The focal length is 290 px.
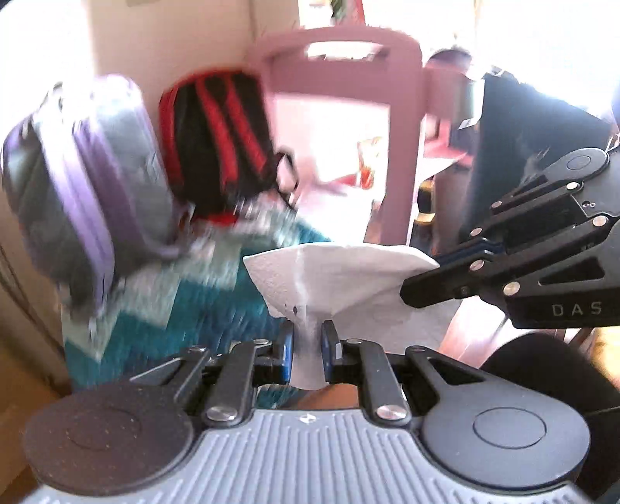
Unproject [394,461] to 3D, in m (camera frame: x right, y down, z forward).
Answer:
(0.016, 0.038, 0.043)

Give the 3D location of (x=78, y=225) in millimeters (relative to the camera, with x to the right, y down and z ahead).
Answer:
(-376, -54, 364)

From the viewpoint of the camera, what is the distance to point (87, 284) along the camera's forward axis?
17.17 inches

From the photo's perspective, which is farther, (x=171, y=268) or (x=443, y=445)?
(x=171, y=268)

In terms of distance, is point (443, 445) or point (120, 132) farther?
point (120, 132)

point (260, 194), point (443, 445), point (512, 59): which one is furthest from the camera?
point (512, 59)

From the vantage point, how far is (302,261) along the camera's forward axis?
0.14 metres

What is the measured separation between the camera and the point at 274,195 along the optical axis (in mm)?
771

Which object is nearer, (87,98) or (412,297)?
(412,297)

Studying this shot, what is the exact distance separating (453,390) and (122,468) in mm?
78

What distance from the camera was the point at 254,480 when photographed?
0.129 feet

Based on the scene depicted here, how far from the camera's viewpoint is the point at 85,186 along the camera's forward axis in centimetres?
36.9

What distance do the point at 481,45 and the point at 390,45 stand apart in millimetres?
1229

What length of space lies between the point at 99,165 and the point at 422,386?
1.751 feet

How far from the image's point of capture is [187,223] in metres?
0.61

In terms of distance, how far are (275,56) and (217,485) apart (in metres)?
0.79

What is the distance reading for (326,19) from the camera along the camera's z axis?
51.4cm

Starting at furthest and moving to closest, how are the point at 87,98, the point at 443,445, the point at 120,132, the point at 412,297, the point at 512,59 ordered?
the point at 512,59 > the point at 120,132 > the point at 87,98 > the point at 412,297 > the point at 443,445

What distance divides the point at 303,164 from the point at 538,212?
89.3 cm

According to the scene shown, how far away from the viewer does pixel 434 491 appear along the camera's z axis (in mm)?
34

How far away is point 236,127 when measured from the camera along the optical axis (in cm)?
63.9

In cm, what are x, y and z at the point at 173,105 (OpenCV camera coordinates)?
(-30.5, -34.7, 54.1)

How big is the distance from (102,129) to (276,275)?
461mm
